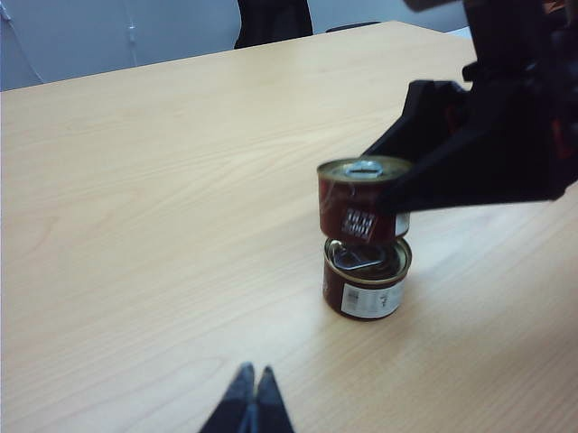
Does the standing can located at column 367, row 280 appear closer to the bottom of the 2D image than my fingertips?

No.

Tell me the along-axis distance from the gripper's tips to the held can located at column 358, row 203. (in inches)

Close to 5.2 in.

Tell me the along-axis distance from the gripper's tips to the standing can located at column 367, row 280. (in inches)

Close to 5.0 in.

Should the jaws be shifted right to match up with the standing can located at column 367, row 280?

Yes

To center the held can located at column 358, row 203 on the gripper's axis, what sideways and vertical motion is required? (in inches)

To line the gripper up with the held can located at column 358, row 203 in its own frame, it should move 1.6 in to the right and 0.8 in down.

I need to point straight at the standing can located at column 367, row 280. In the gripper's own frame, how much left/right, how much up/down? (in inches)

The gripper should go 1.9 in to the right and 2.7 in down.

